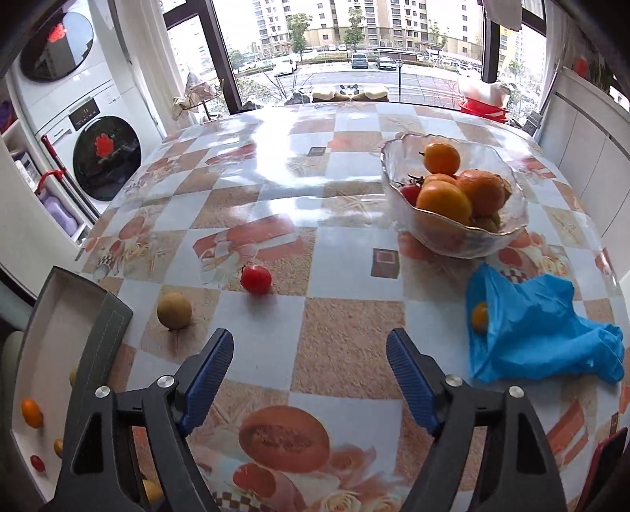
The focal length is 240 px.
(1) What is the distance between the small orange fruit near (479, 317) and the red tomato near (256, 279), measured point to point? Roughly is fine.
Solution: 15 cm
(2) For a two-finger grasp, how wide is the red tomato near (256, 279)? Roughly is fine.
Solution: 2 cm
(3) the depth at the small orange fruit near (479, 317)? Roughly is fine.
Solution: 12 cm
